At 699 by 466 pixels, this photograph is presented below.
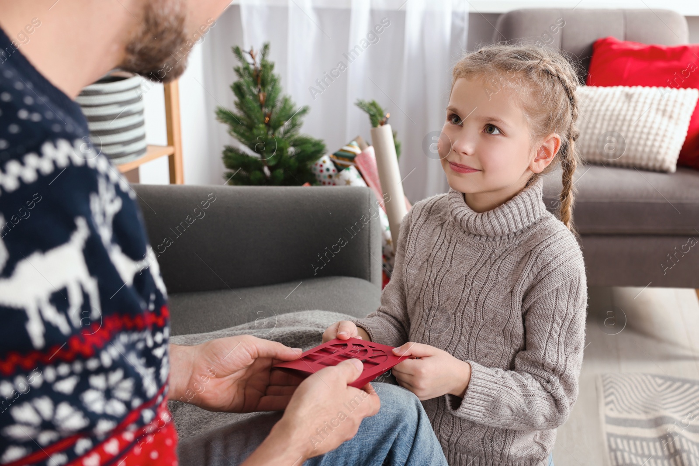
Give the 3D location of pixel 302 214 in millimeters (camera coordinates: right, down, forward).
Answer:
(-112, -44, 1372)

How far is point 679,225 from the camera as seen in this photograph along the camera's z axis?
1779mm

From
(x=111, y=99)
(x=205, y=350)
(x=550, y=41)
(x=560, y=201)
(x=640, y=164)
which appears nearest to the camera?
(x=205, y=350)

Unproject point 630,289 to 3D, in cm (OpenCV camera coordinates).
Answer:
(109, 22, 223)

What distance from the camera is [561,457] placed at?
4.60 ft

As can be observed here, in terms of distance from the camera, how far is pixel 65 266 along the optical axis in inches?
17.8

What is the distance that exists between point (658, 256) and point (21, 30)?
1.87m

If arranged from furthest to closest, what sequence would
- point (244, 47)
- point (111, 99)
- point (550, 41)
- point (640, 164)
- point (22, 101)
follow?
point (244, 47)
point (550, 41)
point (640, 164)
point (111, 99)
point (22, 101)

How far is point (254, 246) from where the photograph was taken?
136 cm

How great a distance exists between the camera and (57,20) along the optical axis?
487 mm

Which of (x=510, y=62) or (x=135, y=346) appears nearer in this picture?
(x=135, y=346)

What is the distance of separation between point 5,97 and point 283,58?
7.96 feet

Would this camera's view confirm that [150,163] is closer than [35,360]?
No

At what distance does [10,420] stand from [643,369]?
5.67ft

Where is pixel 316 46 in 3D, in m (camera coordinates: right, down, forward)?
(-0.16, -0.88, 2.72)

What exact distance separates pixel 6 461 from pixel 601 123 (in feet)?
6.44

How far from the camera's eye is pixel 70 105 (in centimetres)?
49

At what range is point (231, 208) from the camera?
1.36 meters

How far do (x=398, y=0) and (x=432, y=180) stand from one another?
2.75 feet

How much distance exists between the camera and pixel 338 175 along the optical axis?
1.89 metres

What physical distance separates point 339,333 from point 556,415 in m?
0.33

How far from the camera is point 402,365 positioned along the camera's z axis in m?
0.78

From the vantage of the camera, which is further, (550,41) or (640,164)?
(550,41)
